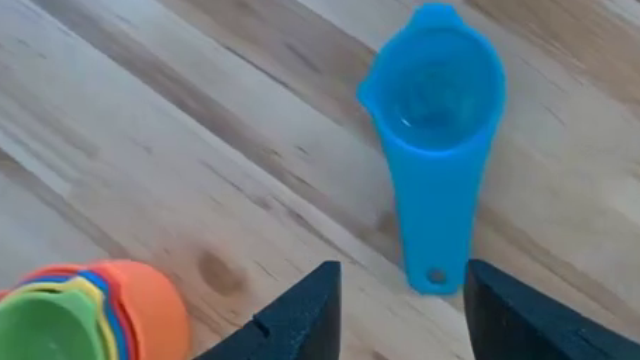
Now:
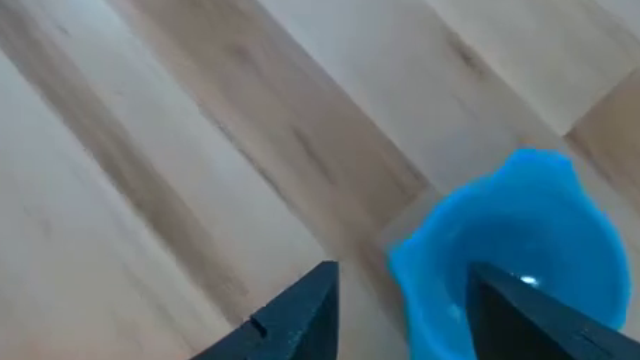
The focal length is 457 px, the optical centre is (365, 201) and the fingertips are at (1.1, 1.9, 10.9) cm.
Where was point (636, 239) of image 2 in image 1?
[523, 56]
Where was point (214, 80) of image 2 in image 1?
[230, 28]
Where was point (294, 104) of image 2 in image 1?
[284, 28]
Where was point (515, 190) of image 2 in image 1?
[420, 33]
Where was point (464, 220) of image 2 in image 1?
[396, 62]
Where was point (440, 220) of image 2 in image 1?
[381, 64]
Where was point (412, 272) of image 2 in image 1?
[373, 100]
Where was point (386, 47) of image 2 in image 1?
out of view
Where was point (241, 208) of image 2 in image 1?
[266, 104]
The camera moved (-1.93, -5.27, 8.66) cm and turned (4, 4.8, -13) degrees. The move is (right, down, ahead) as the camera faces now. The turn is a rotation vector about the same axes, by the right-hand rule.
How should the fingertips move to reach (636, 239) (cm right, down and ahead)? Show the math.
In image 1: (523, 56)
Lens distortion: small
With the camera's turn undone = (523, 56) rotated by (-4, -4.8, 13) degrees = (503, 127)
Shift in x = 503 - 636 = -133 px
Pixels from centre = 503 - 365 = 138 px
Depth = (focal length * move right - pixels from centre * move ahead) / shift = (457 * (-1.93) - 138 * 8.66) / (-133) = (-882.01 - 1195.08) / (-133) = -2077.09 / (-133) = 15.6 cm
Right of the camera = (x - centre x) * depth / focal length = (636 - 365) * 15.6 / 457 = 9.3 cm
Down from the camera = (y - centre y) * depth / focal length = (239 - 201) * 15.6 / 457 = 1.3 cm
Offset = (right, down, depth) - fingertips = (9.3, 1.3, 15.6) - (1.1, 1.9, 10.9) = (8.2, -0.6, 4.7) cm
Would closing now pinch that exact spot? no
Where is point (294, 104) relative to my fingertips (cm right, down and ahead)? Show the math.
In image 1: (284, 28)
Lens distortion: small
With the camera's turn undone = (284, 28) rotated by (-4, -4.8, 13) degrees = (284, 43)
Shift in y = 43 - 104 = -61 px
Pixels from centre = 43 - 201 = -158 px
Depth = (focal length * move down - pixels from centre * move ahead) / shift = (457 * (-5.27) - (-158) * 8.66) / (-61) = (-2408.39 - (-1368.28)) / (-61) = -1040.11 / (-61) = 17.1 cm
Right of the camera = (x - centre x) * depth / focal length = (294 - 365) * 17.1 / 457 = -2.7 cm
Down from the camera = (y - centre y) * depth / focal length = (104 - 201) * 17.1 / 457 = -3.6 cm
Offset = (right, down, depth) - fingertips = (-2.7, -3.6, 17.1) - (1.1, 1.9, 10.9) = (-3.8, -5.5, 6.2) cm
Would closing now pinch that exact spot? no
